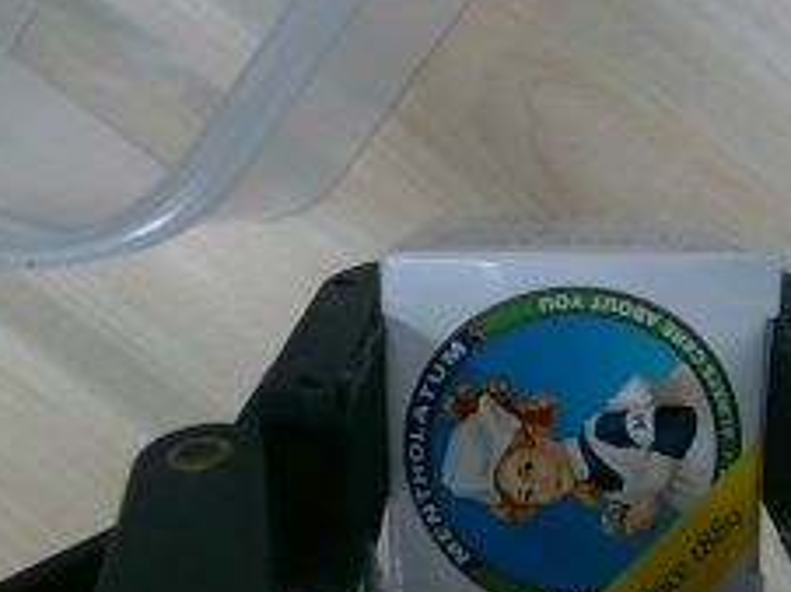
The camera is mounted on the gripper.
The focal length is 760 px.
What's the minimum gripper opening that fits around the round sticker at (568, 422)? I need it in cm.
3.6

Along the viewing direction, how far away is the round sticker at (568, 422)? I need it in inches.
3.2

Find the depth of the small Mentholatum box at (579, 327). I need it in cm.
8.0

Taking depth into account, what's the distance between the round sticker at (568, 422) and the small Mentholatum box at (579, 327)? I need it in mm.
10

